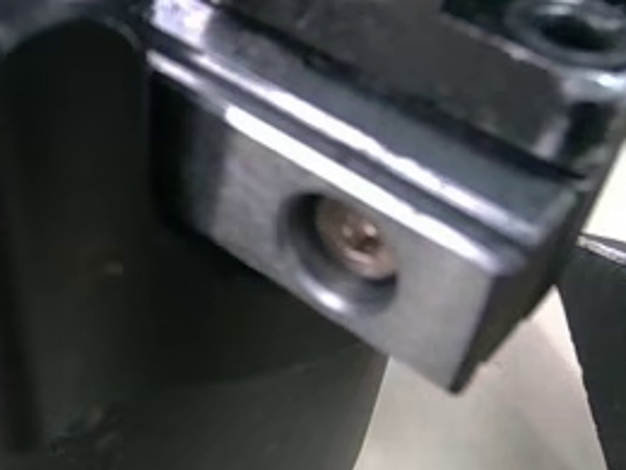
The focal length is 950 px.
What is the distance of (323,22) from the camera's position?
5.0cm

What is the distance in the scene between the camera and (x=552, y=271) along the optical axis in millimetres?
50

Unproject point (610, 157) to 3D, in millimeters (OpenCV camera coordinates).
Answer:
(14, -4, 50)

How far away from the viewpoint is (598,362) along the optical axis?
95mm

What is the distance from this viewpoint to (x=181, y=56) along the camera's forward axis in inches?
1.99

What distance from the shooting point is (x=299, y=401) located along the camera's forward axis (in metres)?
0.074

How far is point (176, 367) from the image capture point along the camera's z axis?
6.2cm

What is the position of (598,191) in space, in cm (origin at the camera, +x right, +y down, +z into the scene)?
(1.4, -0.2, 5.2)

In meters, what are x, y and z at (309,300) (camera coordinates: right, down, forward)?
(0.000, 0.003, 0.053)

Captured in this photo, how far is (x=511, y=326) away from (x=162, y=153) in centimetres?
2.1

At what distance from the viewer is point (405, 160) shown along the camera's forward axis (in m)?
0.048

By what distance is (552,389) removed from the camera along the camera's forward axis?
0.115 metres

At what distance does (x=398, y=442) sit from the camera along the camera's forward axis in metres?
0.107
